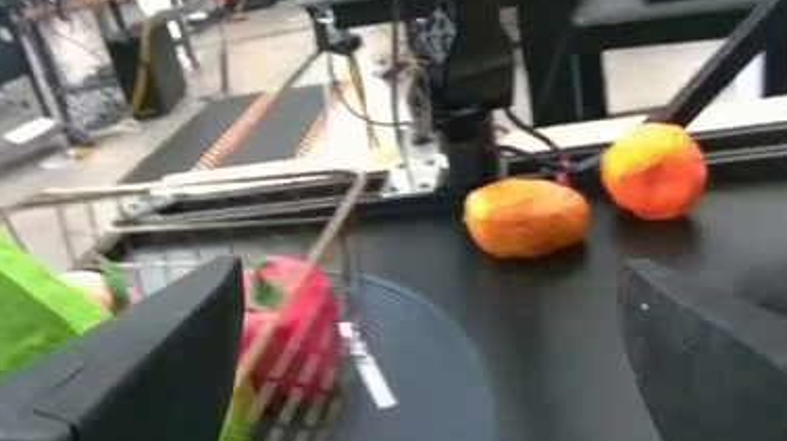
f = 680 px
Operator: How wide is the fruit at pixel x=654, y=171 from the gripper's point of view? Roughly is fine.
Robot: 7 centimetres.
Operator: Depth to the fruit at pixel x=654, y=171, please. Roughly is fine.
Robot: 50 centimetres.
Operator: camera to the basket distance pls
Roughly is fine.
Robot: 68 centimetres.
